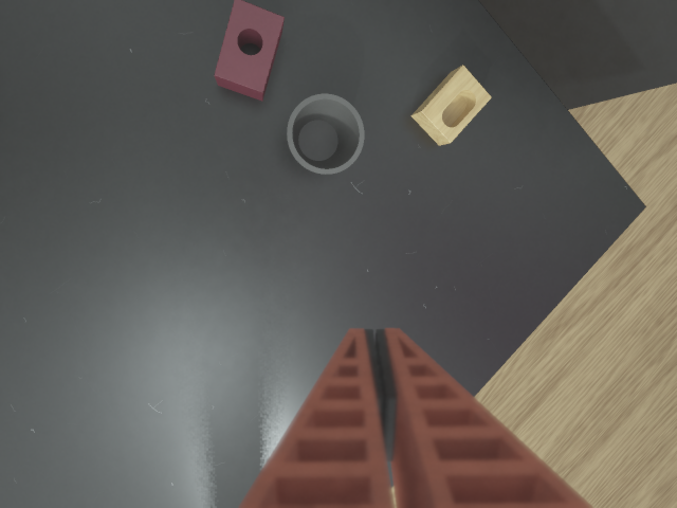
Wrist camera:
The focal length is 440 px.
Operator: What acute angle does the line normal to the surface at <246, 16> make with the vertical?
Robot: 0 degrees
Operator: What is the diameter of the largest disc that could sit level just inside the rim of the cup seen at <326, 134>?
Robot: 0.063 meters
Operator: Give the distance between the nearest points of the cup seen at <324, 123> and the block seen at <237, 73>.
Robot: 0.035 meters
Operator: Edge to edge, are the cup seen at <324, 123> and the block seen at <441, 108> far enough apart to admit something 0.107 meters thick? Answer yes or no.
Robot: No
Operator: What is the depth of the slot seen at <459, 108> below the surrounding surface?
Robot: 0.022 meters
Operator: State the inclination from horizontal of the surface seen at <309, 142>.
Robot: 0 degrees
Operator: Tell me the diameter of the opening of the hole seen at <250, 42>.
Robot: 0.023 meters
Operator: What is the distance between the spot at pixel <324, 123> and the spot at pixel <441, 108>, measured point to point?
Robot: 0.123 meters
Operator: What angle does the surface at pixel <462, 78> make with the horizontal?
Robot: 0 degrees
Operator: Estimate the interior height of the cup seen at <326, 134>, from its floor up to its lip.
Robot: 0.055 meters
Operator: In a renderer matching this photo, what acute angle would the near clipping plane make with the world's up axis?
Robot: 77 degrees
